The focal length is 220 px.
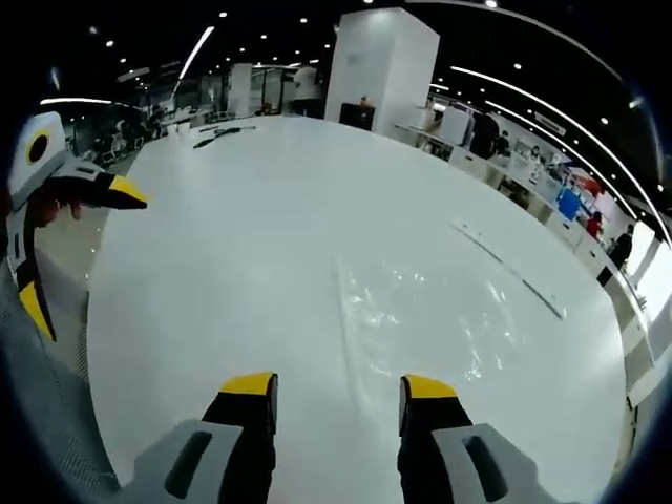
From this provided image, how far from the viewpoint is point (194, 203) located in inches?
12.44

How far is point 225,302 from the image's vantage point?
194 millimetres

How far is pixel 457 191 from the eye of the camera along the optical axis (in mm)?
540

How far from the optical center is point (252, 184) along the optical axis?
15.02 inches

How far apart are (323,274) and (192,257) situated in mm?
162

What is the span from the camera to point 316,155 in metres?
0.552

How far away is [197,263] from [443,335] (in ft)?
0.926

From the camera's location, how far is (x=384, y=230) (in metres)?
0.319

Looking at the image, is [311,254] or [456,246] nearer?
[311,254]

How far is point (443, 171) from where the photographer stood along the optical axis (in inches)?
27.06

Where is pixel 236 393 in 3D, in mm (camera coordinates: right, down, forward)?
(-42, 51, 75)

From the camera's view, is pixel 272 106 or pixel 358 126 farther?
pixel 272 106

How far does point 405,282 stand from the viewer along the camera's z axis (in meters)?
0.247

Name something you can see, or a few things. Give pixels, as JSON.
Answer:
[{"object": "clear plastic zip bag", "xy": [420, 315]}]

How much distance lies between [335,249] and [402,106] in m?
2.712

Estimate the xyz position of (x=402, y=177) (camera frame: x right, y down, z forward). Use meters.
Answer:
(0.170, -0.237, 0.520)

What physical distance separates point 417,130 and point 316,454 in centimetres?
259.5

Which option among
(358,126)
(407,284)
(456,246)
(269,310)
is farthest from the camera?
(358,126)
